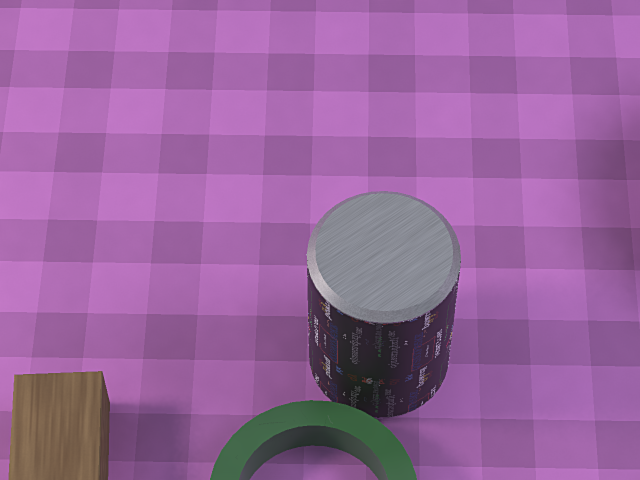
Prompt: What depth does the camera see the point at (85,99) at? In centimetres, please. A rough figure will do. Use a full sentence.
Response: Seen from the camera, the point at (85,99) lies at a depth of 102 cm.

Prompt: I'd like to know the distance between the can seen at (381,302) and the point at (463,447). In centimetres, please. A rough figure will do. Use a full sentence.
Response: Taking depth into account, the can seen at (381,302) and the point at (463,447) are 12 cm apart.

Prompt: Could you estimate how far the can seen at (381,302) is from the camera? In centimetres, please. A rough figure will do. Use a full sentence.
Response: Looking through the camera, the can seen at (381,302) is about 82 cm away.

Prompt: Of the point at (327,350) and the point at (486,103), which sits deeper in the scene? Use a full sentence.
Response: For the point at (327,350) versus the point at (486,103), the deeper object is the point at (486,103).

Prompt: Checking: how far is the point at (595,312) from the point at (486,103)? In centimetres, please. A rough figure will do. Use a full sentence.
Response: The real-world distance between the point at (595,312) and the point at (486,103) is approximately 15 cm.

